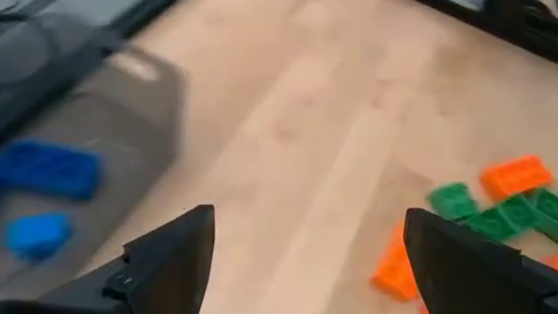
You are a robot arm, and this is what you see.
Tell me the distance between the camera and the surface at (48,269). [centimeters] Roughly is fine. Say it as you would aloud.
Twenty-three centimetres
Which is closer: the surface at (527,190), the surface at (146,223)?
The surface at (146,223)
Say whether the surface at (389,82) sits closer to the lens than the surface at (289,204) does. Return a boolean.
False
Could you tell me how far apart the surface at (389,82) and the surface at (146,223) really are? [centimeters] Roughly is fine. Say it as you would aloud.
Thirty centimetres
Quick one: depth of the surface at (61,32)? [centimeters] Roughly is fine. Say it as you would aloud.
Thirty-one centimetres
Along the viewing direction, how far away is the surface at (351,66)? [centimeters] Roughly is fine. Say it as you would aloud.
Forty-three centimetres
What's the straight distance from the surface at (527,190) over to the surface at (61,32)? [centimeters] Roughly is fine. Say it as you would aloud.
Forty-four centimetres
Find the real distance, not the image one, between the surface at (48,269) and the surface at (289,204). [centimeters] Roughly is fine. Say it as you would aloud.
Eighteen centimetres
